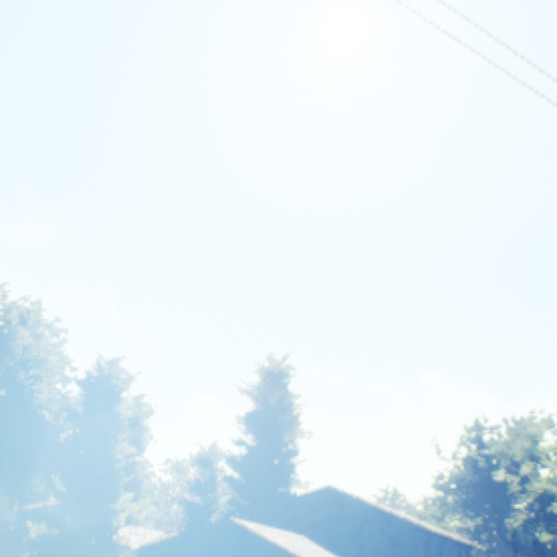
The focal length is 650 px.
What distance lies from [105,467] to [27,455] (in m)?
37.3

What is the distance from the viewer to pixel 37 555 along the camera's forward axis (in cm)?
3326

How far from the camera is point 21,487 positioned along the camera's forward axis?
64818 mm

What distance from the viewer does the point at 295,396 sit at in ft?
210

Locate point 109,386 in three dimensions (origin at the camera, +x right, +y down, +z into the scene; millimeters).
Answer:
(-10368, 6676, 37693)

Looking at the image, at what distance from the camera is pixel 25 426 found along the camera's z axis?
66.7 meters

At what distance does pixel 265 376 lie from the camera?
212 ft

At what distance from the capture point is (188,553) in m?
32.7

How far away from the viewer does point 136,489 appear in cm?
6319

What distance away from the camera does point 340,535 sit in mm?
39518

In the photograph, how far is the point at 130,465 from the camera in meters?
64.1

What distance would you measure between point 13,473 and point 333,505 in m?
40.9

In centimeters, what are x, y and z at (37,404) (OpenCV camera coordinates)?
(-2600, 1362, 6470)

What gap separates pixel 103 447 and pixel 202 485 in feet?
112

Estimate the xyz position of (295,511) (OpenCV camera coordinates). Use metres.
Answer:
(0.95, 15.48, 41.69)
